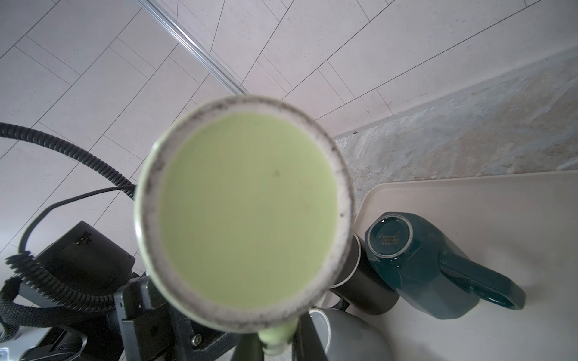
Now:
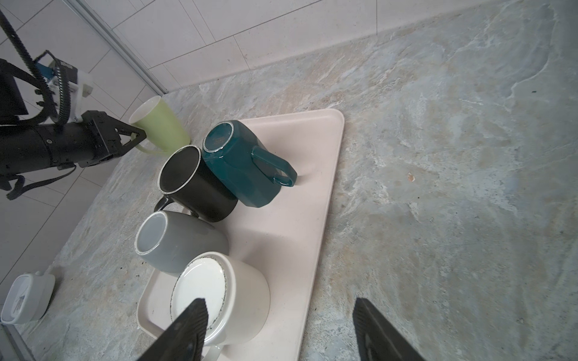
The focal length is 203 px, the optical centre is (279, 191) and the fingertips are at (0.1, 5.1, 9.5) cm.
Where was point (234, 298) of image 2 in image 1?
out of view
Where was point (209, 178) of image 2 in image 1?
[369, 274]
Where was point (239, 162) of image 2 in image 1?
[420, 273]
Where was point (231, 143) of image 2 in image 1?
[412, 249]
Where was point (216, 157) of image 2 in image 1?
[388, 263]
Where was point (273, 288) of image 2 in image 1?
out of view
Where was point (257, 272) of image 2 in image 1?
out of view
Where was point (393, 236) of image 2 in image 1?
out of view
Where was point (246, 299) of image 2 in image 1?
out of view
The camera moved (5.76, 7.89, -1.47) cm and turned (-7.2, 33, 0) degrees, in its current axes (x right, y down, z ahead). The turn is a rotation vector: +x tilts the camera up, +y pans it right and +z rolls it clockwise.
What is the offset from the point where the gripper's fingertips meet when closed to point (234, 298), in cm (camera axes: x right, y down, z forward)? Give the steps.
Same point in image 1: out of view, so can't triangulate
Depth by eye: about 19.5 cm
Right of the camera: about -4.3 cm
Down from the camera: about 9.6 cm
Offset = (right, down, depth) - fingertips = (-4.3, 9.6, 19.5) - (0.1, 5.1, 9.5) = (-4.4, 4.5, 10.0) cm
Is that point where the fingertips would close? no
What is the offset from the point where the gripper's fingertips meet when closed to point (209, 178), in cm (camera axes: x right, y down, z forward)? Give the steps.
Same point in image 1: (369, 274)
Lens distortion: small, but non-square pixels can throw off triangulation
Depth by eye: about 29.5 cm
Right of the camera: about -10.2 cm
Down from the camera: about -1.7 cm
Offset = (right, down, depth) - fingertips = (-10.2, -1.7, 29.5) - (0.1, 5.1, 9.5) = (-10.3, -6.8, 20.0) cm
Is that point where the fingertips would close? no
